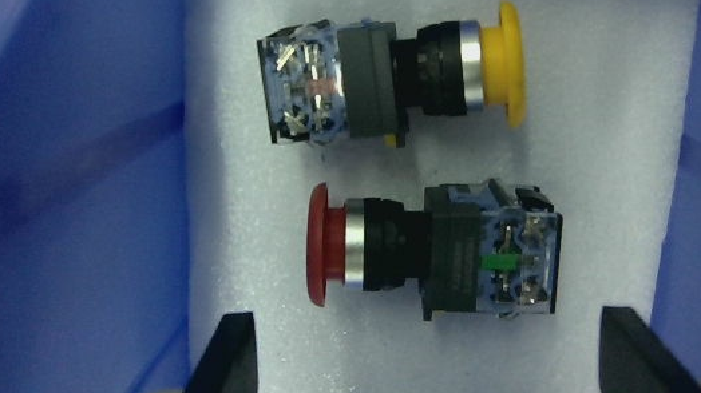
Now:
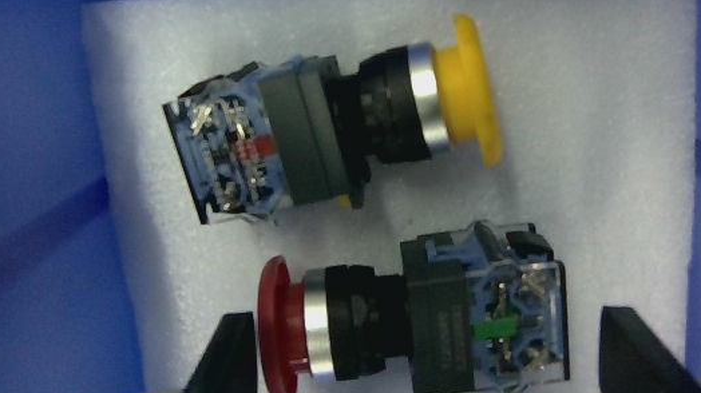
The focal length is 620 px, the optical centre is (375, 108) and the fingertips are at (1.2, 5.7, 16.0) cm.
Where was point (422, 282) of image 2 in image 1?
[445, 215]
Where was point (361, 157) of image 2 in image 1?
[405, 108]
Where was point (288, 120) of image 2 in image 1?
[357, 66]
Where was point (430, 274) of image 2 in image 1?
[452, 209]
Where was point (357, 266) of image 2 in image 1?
[390, 201]
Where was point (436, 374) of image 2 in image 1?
[446, 294]
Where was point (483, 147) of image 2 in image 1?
[511, 111]
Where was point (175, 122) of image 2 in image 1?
[264, 56]
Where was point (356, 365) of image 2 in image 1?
[381, 279]
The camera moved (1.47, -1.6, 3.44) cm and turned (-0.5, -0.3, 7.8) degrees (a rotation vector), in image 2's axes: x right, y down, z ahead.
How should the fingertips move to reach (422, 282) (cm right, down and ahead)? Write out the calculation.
Same point in image 1: (445, 215)
Lens distortion: small
Without the rotation = (445, 215) rotated by (0.5, 0.3, -7.8) degrees = (462, 199)
Parallax in y = 199 - 282 = -83 px
Pixels from centre = 199 - 108 = 91 px
Depth = (focal length * move down - pixels from centre * move ahead) / parallax = (620 * (-1.6) - 91 * 3.44) / (-83) = (-992 - 313.04) / (-83) = -1305.04 / (-83) = 15.7 cm
Right of the camera = (x - centre x) * depth / focal length = (422 - 375) * 15.7 / 620 = 1.2 cm
Down from the camera = (y - centre y) * depth / focal length = (282 - 108) * 15.7 / 620 = 4.4 cm
Offset = (right, down, depth) - fingertips = (1.2, 4.4, 15.7) - (1.2, 5.7, 16.0) = (0.0, -1.3, -0.3) cm
Would closing now pinch that exact spot? maybe
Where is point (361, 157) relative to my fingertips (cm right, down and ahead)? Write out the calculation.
Same point in image 1: (405, 108)
Lens distortion: small
Without the rotation = (405, 108) rotated by (0.5, 0.3, -7.8) degrees = (408, 98)
Parallax in y = 98 - 157 = -59 px
Pixels from centre = 98 - 108 = -10 px
Depth = (focal length * move down - pixels from centre * move ahead) / parallax = (620 * (-1.6) - (-10) * 3.44) / (-59) = (-992 - (-34.4)) / (-59) = -957.6 / (-59) = 16.2 cm
Right of the camera = (x - centre x) * depth / focal length = (361 - 375) * 16.2 / 620 = -0.4 cm
Down from the camera = (y - centre y) * depth / focal length = (157 - 108) * 16.2 / 620 = 1.3 cm
Offset = (right, down, depth) - fingertips = (-0.4, 1.3, 16.2) - (1.2, 5.7, 16.0) = (-1.6, -4.4, 0.2) cm
Would closing now pinch that exact spot? no
